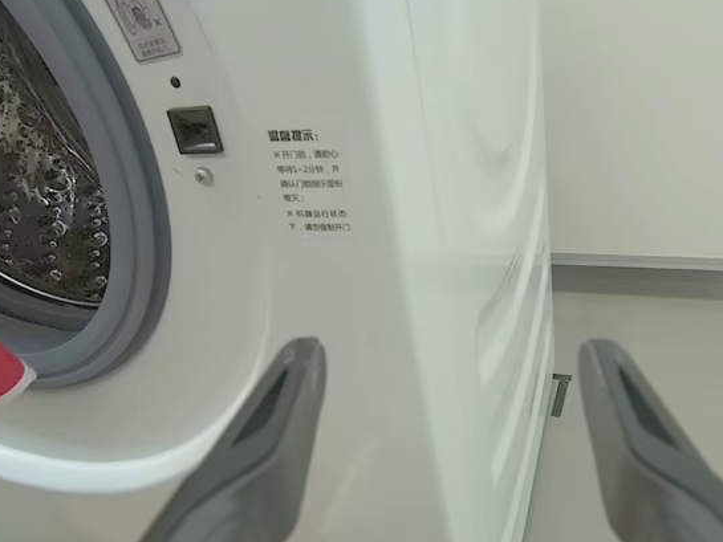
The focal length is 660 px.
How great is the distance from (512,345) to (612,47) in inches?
17.42

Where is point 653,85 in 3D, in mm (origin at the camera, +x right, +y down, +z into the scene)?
(345, -223, 772)

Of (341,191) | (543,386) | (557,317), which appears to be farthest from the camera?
(557,317)

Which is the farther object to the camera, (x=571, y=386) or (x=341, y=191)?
(x=571, y=386)

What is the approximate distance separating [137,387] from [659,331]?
70.0cm

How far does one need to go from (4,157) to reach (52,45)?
1.255 feet

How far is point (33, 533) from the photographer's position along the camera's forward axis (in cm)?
49.7

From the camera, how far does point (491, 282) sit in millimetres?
440

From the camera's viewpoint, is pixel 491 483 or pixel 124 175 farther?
pixel 491 483

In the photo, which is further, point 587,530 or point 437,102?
point 587,530

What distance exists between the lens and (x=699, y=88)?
75.2cm

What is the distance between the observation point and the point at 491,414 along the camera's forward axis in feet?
1.462

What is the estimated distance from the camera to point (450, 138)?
0.339 metres

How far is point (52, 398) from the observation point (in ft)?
1.416

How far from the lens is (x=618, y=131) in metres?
0.812

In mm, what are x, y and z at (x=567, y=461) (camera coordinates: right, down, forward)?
(220, 206, 673)

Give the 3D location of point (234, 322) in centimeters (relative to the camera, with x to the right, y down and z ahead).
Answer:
(-6.7, 2.6, 34.0)

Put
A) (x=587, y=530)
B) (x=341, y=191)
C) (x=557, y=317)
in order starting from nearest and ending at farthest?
1. (x=341, y=191)
2. (x=587, y=530)
3. (x=557, y=317)

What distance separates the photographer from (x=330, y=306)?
0.297 meters

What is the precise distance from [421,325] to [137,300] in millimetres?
159

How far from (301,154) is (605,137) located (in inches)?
25.87

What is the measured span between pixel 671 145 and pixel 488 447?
541mm

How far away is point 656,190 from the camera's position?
827 mm
